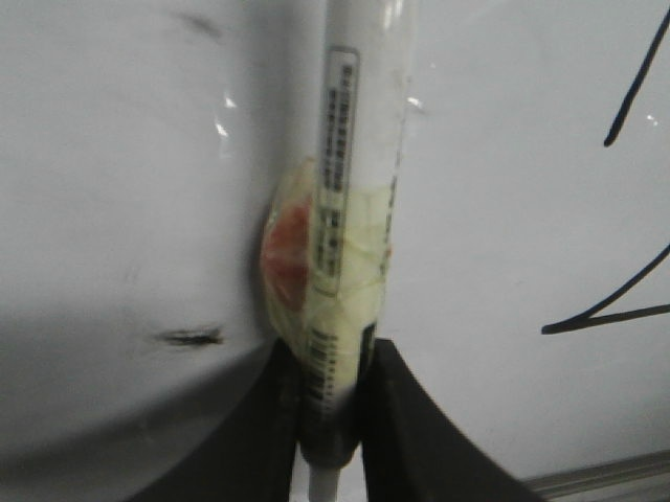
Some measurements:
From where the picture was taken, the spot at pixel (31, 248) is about 0.102 meters away.
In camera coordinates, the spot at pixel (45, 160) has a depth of 0.098 meters.
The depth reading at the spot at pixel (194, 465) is 0.067 meters.
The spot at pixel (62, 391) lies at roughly 0.112 meters from the camera.
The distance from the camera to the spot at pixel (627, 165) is 0.132 meters.
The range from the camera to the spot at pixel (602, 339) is 0.148 meters.
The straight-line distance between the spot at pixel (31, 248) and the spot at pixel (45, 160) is 0.018 meters.
